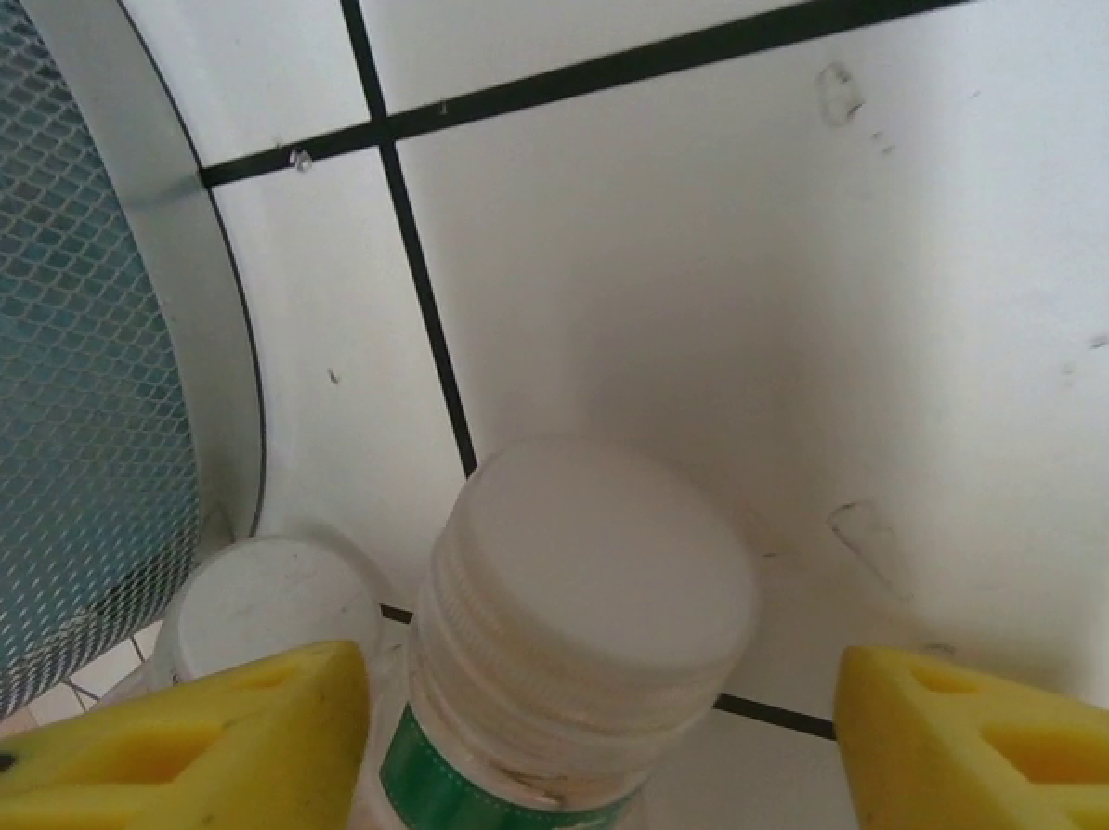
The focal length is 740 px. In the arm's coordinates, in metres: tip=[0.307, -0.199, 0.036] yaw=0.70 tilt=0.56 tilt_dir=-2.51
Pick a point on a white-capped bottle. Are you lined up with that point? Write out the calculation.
White-capped bottle: at (586, 585)
Going straight down, the gripper lands at: (602, 680)
Offset right in the image ≈ 0.003 m
Offset up in the image ≈ 0.020 m
Image right, in the arm's axes = (cos(yaw), sin(yaw)) = (cos(0.70), sin(0.70)) = (0.765, 0.644)
Image up, in the arm's axes = (-sin(yaw), cos(yaw)) = (-0.644, 0.765)
Move = offset right · image right + offset up · image up = 0.003 · (0.765, 0.644) + 0.020 · (-0.644, 0.765) = (-0.011, 0.017) m
Goal = tip + move = (0.307, -0.199) + (-0.011, 0.017) = (0.296, -0.182) m
Length of the move = √((-0.011)² + 0.017²) = 0.02025 m
Lined up (within 0.02 m)? 0.02025 ≥ 0.02, so no
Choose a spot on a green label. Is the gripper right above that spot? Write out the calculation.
Green label: at (465, 808)
Going straight down, the gripper lands at: (602, 680)
Offset right in the image ≈ -0.009 m
Offset up in the image ≈ -0.012 m
Image right, in the arm's axes = (cos(yaw), sin(yaw)) = (cos(0.70), sin(0.70)) = (0.765, 0.644)
Image up, in the arm's axes = (-sin(yaw), cos(yaw)) = (-0.644, 0.765)
Move = offset right · image right + offset up · image up = -0.009 · (0.765, 0.644) + (-0.012) · (-0.644, 0.765) = (0.001, -0.015) m
Goal = tip + move = (0.307, -0.199) + (0.001, -0.015) = (0.308, -0.214) m
Length of the move = √(0.001² + (-0.015)²) = 0.015 m
Lined up (within 0.02 m)? 0.015 < 0.02, so yes
